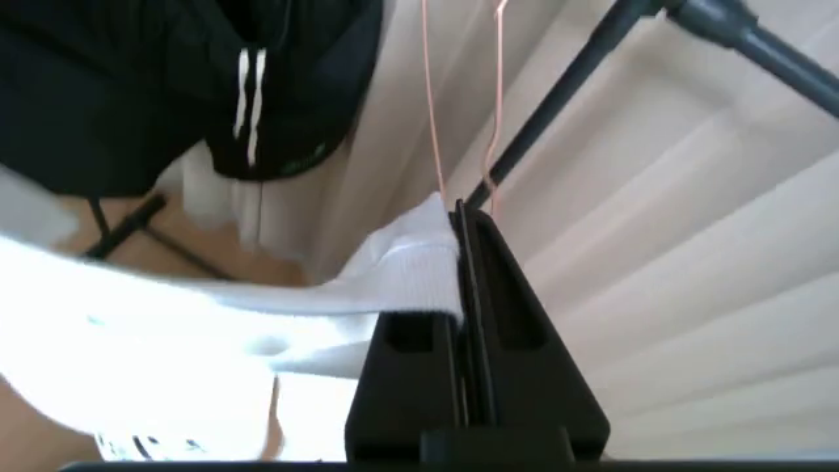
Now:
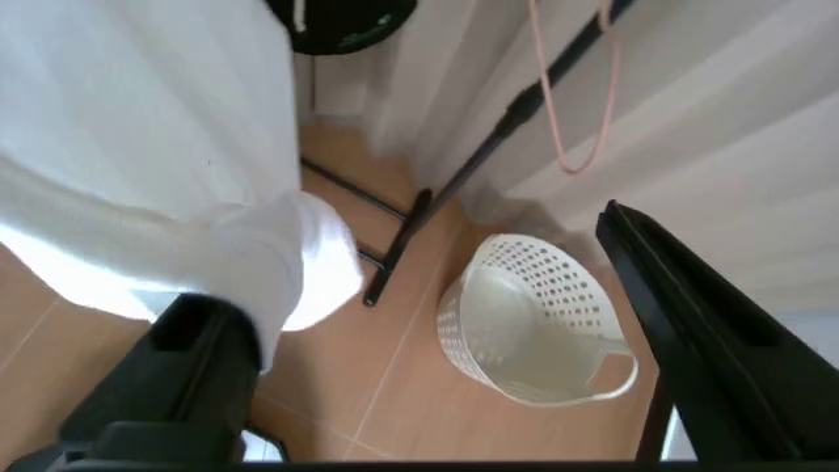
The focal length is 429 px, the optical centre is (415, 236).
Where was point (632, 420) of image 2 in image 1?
out of view
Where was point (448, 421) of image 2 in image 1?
out of view
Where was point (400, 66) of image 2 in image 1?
[342, 204]
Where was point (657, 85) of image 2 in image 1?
[564, 227]
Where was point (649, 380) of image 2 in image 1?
out of view
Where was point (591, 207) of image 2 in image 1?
hidden
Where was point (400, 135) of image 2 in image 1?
[342, 267]
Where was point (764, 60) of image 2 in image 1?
[644, 210]
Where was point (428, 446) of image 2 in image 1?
out of view
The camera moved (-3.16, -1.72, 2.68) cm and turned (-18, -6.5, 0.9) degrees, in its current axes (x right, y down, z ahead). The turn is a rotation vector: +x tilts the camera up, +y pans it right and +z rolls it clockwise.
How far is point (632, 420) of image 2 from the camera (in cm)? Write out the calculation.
In image 1: out of view, so can't triangulate
Estimated depth ~ 138.5 cm
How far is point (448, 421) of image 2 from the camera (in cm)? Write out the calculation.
In image 1: out of view, so can't triangulate
Estimated depth ~ 124.4 cm
